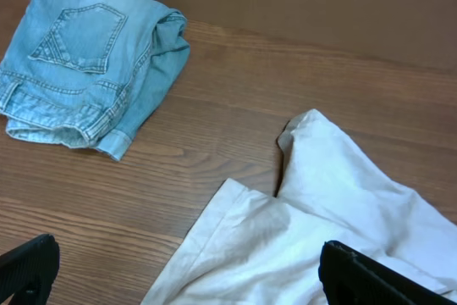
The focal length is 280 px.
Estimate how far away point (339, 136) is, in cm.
40.5
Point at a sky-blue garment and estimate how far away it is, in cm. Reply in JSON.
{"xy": [78, 84], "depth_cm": 39.1}
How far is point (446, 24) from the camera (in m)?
0.408
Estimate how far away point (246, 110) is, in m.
0.435
